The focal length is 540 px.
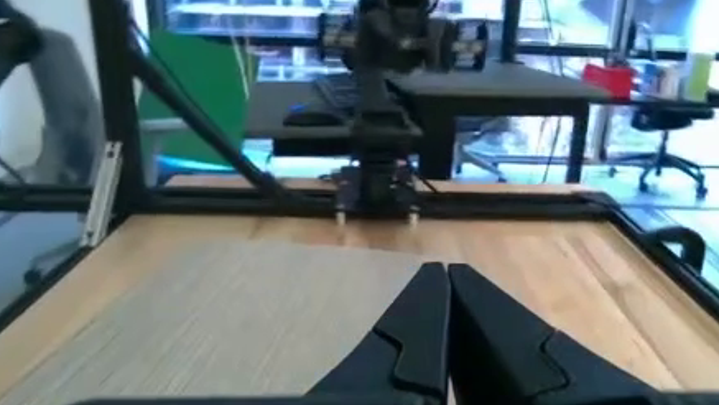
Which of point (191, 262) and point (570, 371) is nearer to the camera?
point (570, 371)

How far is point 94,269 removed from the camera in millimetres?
648

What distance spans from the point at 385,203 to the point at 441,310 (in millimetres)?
728

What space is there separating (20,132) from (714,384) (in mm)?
3216

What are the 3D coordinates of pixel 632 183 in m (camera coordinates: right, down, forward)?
(1.923, -0.133, 3.593)

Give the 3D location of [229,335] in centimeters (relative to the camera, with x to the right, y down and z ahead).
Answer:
(-12.4, 12.8, 52.9)

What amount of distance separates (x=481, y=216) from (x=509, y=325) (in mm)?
763

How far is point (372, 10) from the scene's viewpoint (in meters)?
0.567

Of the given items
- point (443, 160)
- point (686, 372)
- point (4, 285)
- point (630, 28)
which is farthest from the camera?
point (630, 28)

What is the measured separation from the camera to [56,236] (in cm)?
72.9

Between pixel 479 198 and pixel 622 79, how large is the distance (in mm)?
1917

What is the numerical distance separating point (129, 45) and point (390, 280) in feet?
1.518

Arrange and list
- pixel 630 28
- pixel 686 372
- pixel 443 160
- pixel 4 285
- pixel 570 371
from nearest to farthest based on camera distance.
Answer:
pixel 570 371
pixel 686 372
pixel 4 285
pixel 443 160
pixel 630 28

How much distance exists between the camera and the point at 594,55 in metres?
3.418

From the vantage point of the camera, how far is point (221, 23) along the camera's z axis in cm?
348.8

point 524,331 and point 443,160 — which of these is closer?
point 524,331

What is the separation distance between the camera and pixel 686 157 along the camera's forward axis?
11.978 ft

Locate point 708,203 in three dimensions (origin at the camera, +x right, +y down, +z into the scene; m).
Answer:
(2.256, 0.006, 3.256)

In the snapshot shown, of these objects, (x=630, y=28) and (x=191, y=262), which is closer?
(x=191, y=262)

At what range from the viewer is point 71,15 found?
3120 millimetres

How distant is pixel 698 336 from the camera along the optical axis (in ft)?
1.726

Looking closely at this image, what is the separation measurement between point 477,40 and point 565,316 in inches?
12.44

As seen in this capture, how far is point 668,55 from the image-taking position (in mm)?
3310
